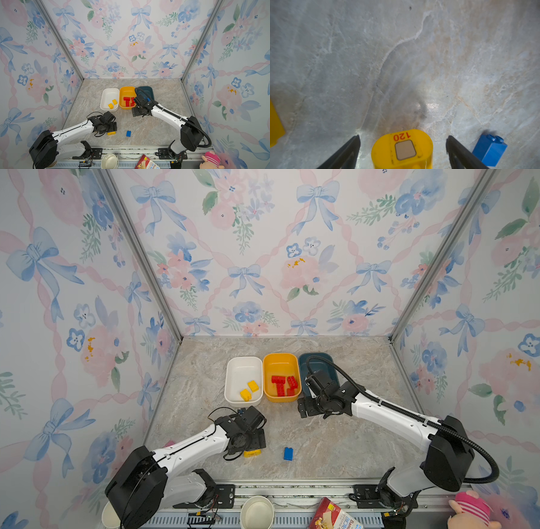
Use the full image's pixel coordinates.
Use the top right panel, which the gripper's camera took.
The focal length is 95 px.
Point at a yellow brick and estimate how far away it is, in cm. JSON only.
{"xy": [402, 150], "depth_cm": 9.1}
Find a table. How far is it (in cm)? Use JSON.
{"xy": [401, 58], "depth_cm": 9.5}
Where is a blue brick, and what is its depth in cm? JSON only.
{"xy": [489, 150], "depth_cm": 13.4}
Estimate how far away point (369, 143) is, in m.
0.113
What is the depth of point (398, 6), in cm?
8.3
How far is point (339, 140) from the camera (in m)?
0.106
